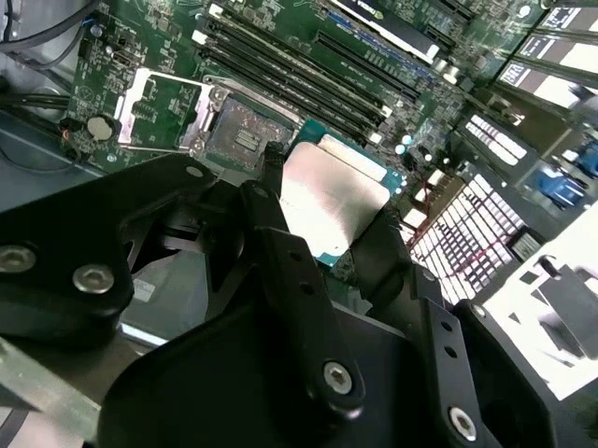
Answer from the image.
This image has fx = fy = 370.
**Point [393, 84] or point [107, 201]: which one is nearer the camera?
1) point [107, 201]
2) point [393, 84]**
1)

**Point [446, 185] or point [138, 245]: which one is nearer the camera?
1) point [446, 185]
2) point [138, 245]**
2)

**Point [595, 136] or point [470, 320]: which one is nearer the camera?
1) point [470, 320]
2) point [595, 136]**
1)

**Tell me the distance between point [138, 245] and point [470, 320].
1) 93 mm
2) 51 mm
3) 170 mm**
1)

